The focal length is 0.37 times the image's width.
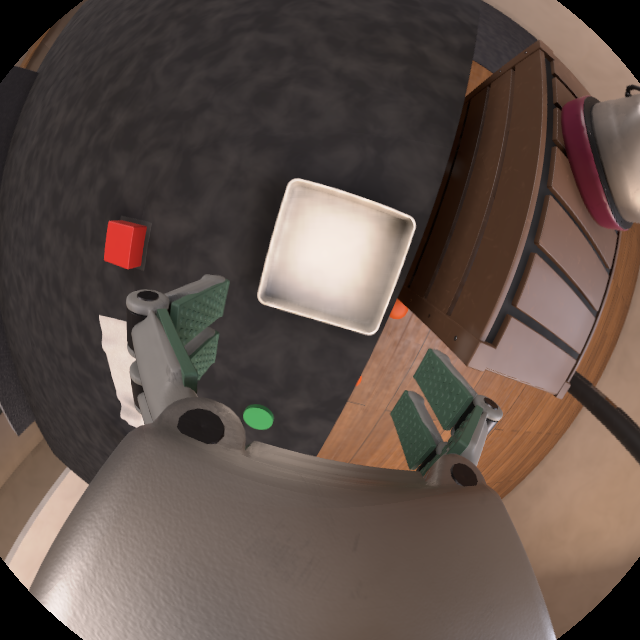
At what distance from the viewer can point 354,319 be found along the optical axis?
0.879ft

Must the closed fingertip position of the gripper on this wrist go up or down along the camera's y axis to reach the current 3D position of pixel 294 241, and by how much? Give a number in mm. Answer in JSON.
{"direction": "up", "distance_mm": 102}

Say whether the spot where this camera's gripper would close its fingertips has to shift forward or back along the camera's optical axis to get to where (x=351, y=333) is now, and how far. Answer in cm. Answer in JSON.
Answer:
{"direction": "forward", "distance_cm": 15.1}

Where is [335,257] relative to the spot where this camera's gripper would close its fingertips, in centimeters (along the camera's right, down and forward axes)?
(1.7, -8.6, 11.9)

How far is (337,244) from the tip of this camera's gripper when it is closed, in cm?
15.2

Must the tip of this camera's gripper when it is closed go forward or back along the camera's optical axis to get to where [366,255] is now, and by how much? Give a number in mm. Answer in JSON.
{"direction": "forward", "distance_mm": 117}

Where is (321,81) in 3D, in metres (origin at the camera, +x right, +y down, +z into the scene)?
(0.002, -0.271, 0.176)

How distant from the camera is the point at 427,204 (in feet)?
0.740

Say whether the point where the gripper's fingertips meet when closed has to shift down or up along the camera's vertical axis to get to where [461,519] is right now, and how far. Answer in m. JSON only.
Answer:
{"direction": "down", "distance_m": 0.016}

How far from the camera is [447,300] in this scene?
0.276 meters

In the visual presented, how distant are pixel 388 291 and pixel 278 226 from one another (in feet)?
0.418

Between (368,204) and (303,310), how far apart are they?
12.8 centimetres

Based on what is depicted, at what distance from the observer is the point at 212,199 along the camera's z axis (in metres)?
0.227

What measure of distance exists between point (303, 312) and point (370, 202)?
0.420 ft

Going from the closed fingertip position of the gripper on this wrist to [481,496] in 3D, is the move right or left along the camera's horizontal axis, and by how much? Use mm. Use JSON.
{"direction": "right", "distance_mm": 34}

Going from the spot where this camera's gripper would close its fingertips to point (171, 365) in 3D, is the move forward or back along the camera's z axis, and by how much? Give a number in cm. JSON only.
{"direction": "back", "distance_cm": 8.2}

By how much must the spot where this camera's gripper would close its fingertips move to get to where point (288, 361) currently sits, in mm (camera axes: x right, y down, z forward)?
(-39, 32, 165)

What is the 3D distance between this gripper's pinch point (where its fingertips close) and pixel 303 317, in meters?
0.148

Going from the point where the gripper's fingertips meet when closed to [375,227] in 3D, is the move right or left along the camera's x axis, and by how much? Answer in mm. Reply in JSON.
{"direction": "right", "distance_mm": 59}

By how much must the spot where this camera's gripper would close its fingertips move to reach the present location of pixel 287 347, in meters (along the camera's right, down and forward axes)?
(-0.039, 0.013, 0.158)
